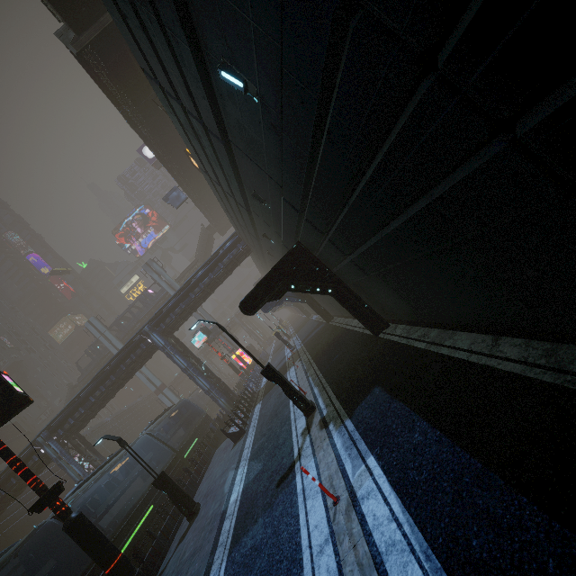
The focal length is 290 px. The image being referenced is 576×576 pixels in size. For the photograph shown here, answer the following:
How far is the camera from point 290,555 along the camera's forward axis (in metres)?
5.86

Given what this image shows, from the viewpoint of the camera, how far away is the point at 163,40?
20.6ft

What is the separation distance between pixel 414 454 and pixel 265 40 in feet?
23.6

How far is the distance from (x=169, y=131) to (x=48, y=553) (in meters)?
30.6

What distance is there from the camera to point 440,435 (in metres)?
5.04

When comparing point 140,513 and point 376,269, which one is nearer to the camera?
point 376,269

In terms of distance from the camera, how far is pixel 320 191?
6.40m

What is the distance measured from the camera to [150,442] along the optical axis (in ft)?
66.4

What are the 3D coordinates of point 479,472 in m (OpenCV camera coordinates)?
(2.64, 2.54, 3.98)

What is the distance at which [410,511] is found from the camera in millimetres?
4379

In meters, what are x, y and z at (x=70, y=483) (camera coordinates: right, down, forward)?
(-29.53, 26.59, 39.12)

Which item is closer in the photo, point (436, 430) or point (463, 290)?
point (436, 430)

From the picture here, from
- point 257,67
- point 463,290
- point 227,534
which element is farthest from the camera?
point 227,534

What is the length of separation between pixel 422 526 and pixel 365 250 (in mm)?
5315

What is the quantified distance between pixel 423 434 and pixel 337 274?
22.2 feet

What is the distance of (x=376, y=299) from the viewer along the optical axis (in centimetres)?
1081

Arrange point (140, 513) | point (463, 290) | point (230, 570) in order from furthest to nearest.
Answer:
point (140, 513), point (230, 570), point (463, 290)

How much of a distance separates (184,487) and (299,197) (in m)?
17.3

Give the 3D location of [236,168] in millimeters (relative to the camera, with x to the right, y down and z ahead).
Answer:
(-1895, -4367, 10547)

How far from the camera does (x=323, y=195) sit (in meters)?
6.48

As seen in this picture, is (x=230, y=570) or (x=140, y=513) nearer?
(x=230, y=570)

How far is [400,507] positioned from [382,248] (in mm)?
4743

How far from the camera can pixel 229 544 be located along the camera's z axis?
8438 mm
